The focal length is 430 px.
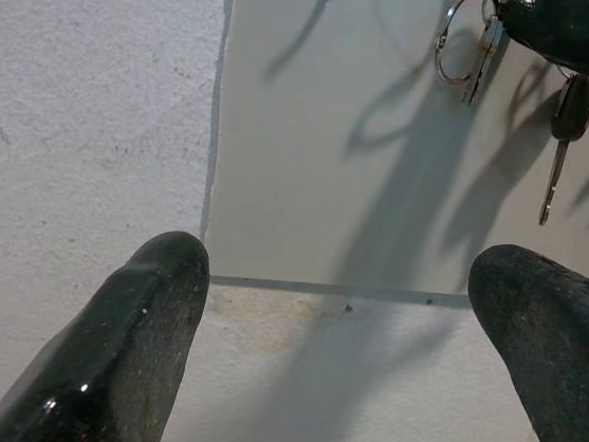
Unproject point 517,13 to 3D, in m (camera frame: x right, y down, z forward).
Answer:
(0.093, -0.087, 0.177)

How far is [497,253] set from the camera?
9.5cm

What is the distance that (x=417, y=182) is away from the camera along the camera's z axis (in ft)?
0.789

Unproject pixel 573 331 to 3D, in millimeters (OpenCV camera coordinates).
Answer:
(44, 18, 67)

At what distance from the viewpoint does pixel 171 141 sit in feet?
0.731

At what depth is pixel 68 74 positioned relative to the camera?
20.6 centimetres

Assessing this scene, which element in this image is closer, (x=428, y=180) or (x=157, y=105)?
(x=157, y=105)

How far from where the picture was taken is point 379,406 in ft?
1.055

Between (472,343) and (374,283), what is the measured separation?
95mm

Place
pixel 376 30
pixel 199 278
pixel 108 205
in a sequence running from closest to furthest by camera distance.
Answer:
1. pixel 199 278
2. pixel 376 30
3. pixel 108 205

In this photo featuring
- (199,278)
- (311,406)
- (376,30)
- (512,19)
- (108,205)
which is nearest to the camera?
(199,278)

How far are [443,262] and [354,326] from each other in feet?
0.234

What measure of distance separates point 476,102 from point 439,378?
0.201 m

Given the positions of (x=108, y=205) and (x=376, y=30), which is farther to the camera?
(x=108, y=205)

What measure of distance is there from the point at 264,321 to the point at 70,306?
11.5cm

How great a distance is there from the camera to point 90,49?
202 millimetres

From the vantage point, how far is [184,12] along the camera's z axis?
19.9 centimetres

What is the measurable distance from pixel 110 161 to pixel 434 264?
0.194 metres

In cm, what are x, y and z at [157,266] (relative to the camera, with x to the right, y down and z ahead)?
(-2.5, 0.8, 8.0)

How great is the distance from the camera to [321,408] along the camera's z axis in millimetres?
317

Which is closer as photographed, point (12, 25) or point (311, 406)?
point (12, 25)

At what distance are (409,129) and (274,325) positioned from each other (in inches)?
5.77

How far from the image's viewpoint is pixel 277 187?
23.6 cm
